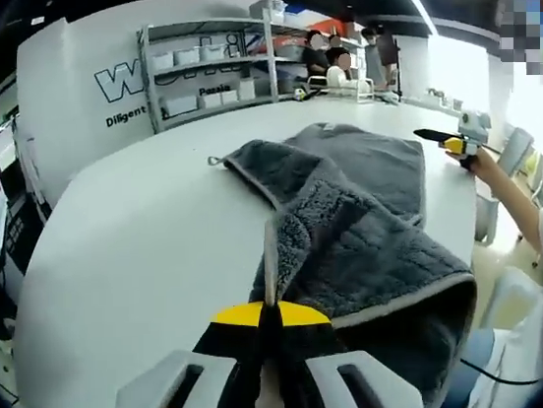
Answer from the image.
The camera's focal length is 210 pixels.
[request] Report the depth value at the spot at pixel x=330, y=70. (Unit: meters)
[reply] 1.210 meters
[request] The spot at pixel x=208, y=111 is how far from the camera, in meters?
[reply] 2.218 meters
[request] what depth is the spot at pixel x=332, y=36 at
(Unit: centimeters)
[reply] 263.7 centimeters
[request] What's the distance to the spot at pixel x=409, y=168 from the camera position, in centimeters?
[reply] 30.8 centimeters
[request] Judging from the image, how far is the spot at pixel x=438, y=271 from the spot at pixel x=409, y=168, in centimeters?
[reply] 27.2 centimeters
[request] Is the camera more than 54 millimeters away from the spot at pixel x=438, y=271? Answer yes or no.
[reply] yes
